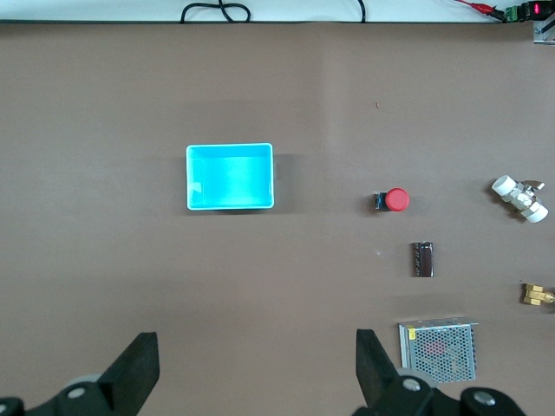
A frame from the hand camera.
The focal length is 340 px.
distance camera the red button at (397,199)
A. 52.6 in
B. 82.3 in
C. 33.6 in
D. 21.5 in
D

Edge to edge, how wide is the red button at (397,199)?
A. 1.5 in
B. 0.8 in
C. 3.1 in
D. 0.4 in
A

From where this photo was taken, how far away is the cyan-blue plastic tub at (230,177)?
A. 15.2 in
B. 24.7 in
B

